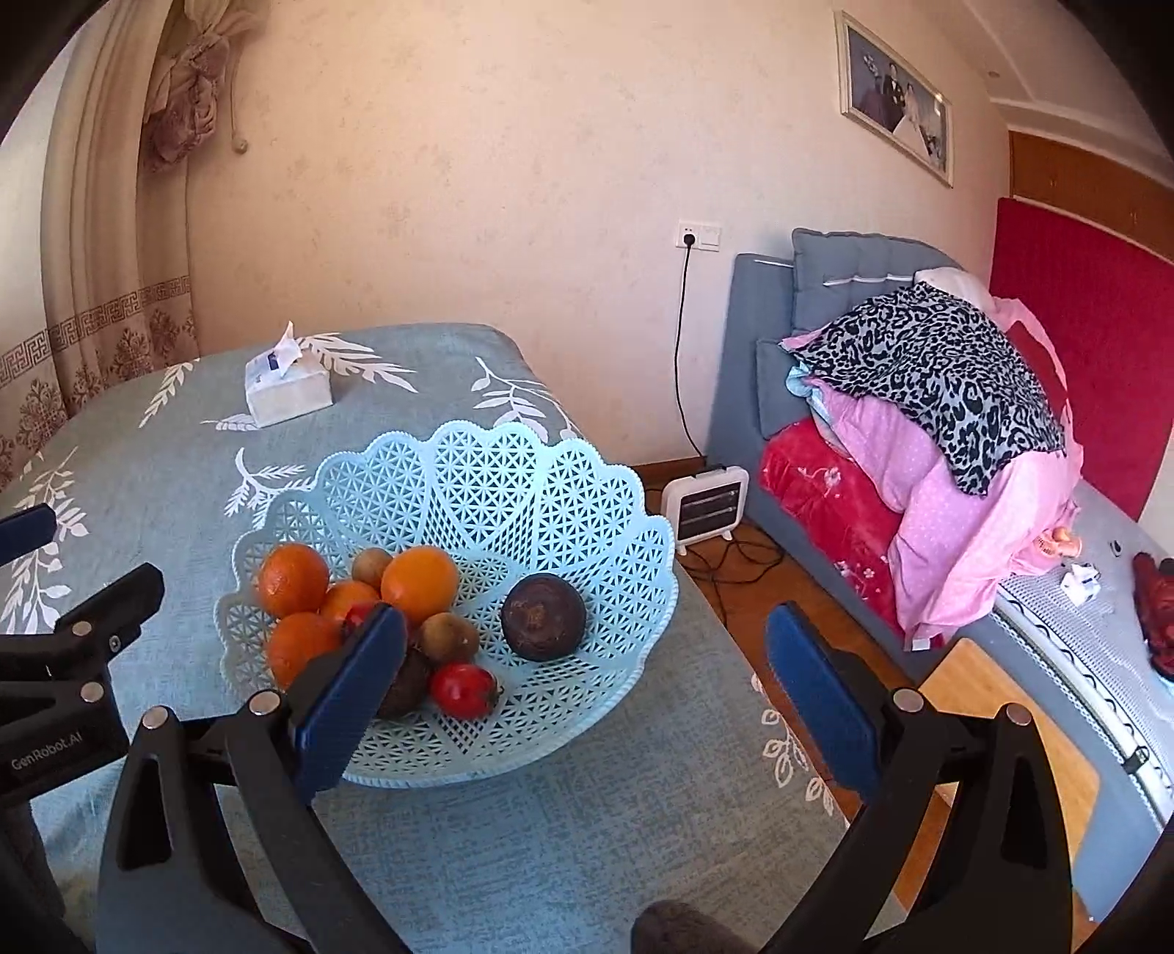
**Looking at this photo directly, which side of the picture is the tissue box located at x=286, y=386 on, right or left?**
left

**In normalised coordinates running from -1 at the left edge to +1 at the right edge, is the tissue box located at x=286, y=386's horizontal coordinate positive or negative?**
negative

